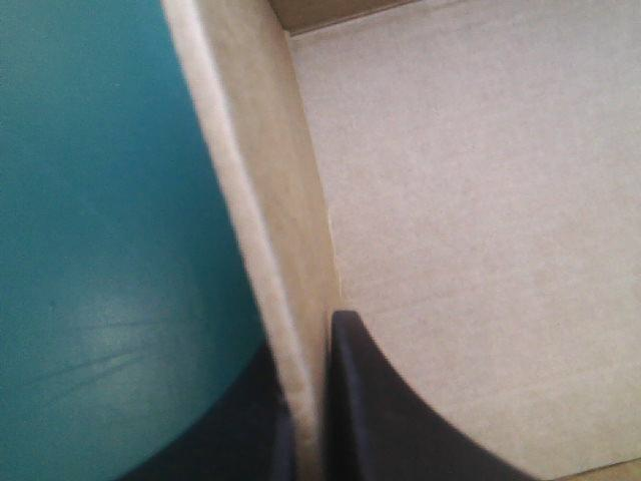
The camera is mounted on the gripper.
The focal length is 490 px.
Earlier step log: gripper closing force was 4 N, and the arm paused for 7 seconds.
Q: What's the depth to the point at (452, 400)? In cm, please. No need to be exact.
A: about 18 cm
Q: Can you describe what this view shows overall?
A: The camera looks down closely at what seems to be an open cardboard box or tray with a plain, empty light-brown bottom. Its wall cuts diagonally through the picture, with a smooth teal surface to the left. Dark, blurry finger-like shapes poke up from the bottom edge on both sides of the wall.
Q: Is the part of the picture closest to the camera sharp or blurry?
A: Blurry and out of focus
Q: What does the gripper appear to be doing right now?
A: It seems to be gripping, or about to grip, the side wall of a cardboard box.
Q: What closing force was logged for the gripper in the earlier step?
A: 4 N
